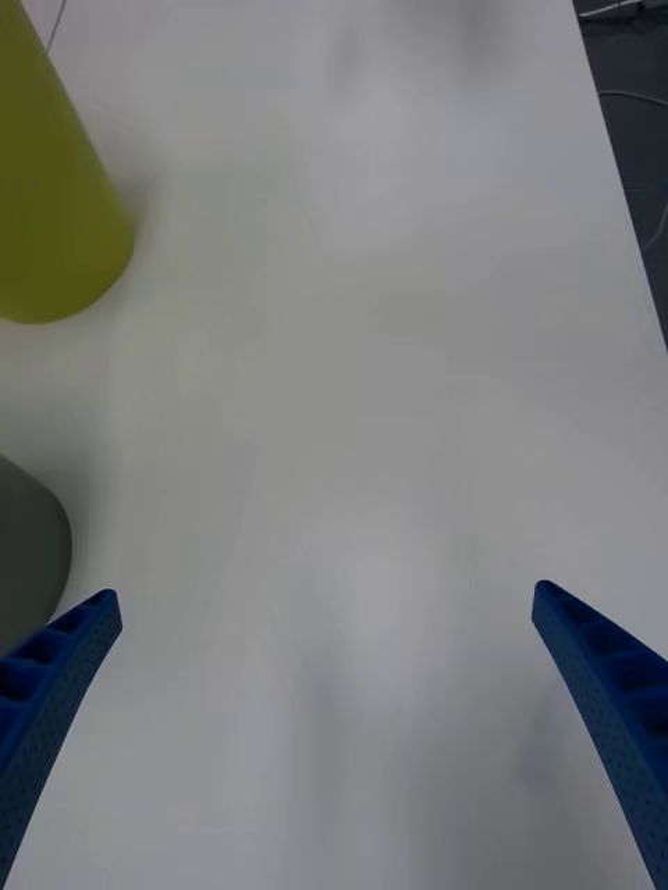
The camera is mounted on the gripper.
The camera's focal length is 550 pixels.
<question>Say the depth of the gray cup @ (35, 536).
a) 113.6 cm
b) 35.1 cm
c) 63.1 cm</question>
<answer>b) 35.1 cm</answer>
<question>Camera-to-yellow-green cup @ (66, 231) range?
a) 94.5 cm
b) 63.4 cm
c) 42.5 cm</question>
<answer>c) 42.5 cm</answer>
